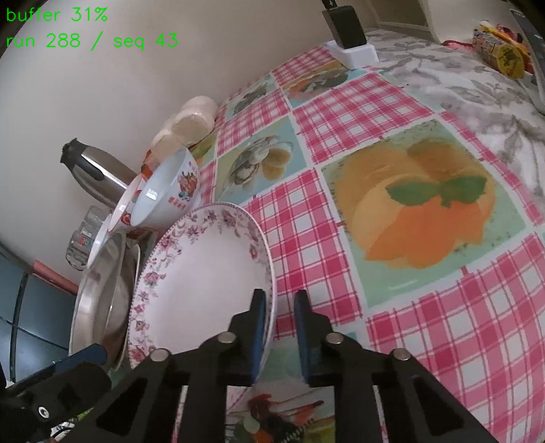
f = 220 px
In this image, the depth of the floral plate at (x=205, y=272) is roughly 7.2 inches.
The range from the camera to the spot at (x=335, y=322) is 4.3 inches.
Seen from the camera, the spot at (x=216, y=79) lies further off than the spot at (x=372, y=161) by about 13.0 inches.
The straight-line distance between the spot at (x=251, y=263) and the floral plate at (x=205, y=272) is 2.1 inches.
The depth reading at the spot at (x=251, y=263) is 6.0 inches.
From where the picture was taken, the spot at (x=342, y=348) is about 2.7 inches away.
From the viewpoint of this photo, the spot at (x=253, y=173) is 9.0 inches away.
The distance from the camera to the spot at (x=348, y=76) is 9.2 inches.
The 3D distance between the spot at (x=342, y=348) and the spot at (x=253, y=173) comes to 7.6 inches.
